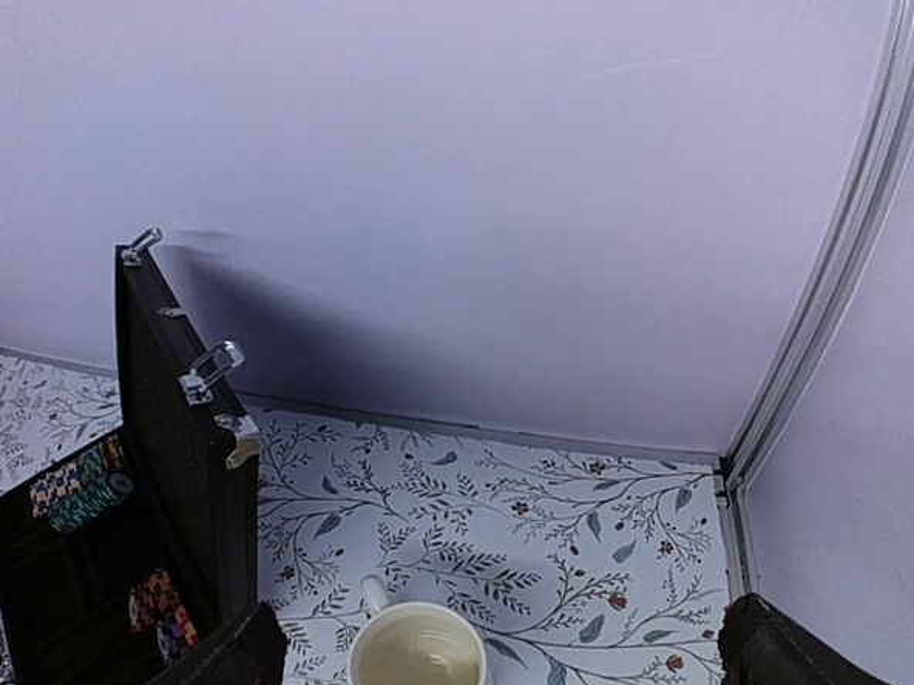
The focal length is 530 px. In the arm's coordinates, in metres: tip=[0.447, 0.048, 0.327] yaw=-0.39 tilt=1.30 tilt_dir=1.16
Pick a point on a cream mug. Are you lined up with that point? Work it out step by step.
Cream mug: pixel (420, 679)
Spot straight below the gripper: below the image
Offset right in the image ≈ -0.048 m
Offset up in the image ≈ 0.073 m
Image right, in the arm's axes = (cos(yaw), sin(yaw)) = (cos(-0.39), sin(-0.39)) = (0.925, -0.380)
Image up, in the arm's axes = (-sin(yaw), cos(yaw)) = (0.380, 0.925)
Move = offset right × image right + offset up × image up = -0.048 × (0.925, -0.380) + 0.073 × (0.380, 0.925) = (-0.017, 0.086) m
Target = tip + move = (0.447, 0.048) + (-0.017, 0.086) = (0.430, 0.134) m
Distance to move = √((-0.017)² + 0.086²) = 0.088 m
Lined up (within 0.02 m)? 0.088 ≥ 0.02, so no
